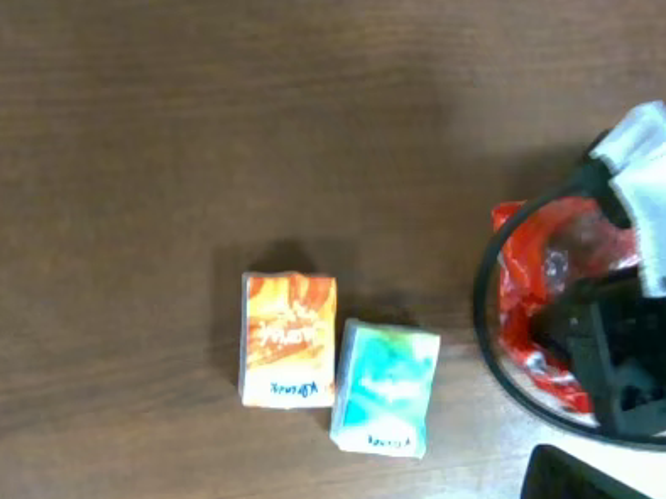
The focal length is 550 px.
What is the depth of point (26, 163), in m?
0.320
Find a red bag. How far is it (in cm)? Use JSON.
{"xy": [567, 244], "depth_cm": 32.4}
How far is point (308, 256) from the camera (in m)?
0.339
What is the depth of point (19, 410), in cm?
32.5
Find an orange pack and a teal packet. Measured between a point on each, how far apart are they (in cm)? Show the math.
Orange pack: at (288, 300), depth: about 30.7 cm
Teal packet: at (389, 352), depth: about 31.3 cm
Offset across the image: about 6.5 cm
Depth offset = 31.3 - 30.7 = 0.6 cm
Distance = sqrt(offset across the image^2 + depth offset^2) = sqrt(6.5^2 + 0.6^2) = 6.5 cm
